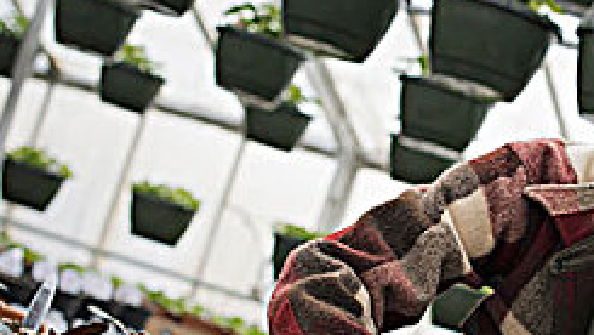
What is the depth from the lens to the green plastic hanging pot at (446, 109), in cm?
534.8
